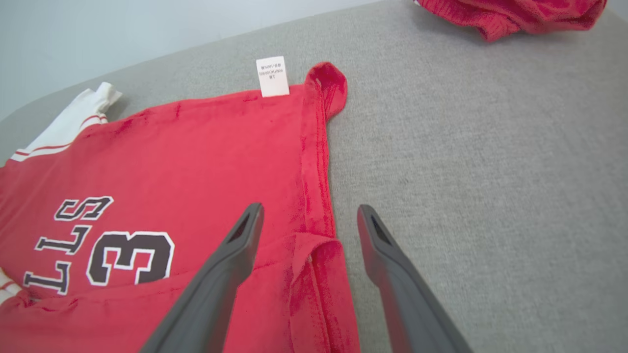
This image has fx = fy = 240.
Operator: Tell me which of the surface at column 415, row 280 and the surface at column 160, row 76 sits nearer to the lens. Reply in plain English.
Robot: Between the surface at column 415, row 280 and the surface at column 160, row 76, the one closer to the camera is the surface at column 415, row 280.
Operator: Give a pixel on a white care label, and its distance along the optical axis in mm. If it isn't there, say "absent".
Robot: column 273, row 76, 226 mm
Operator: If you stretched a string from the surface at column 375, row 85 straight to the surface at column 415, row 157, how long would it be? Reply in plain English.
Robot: The distance separating the surface at column 375, row 85 and the surface at column 415, row 157 is roughly 84 mm.
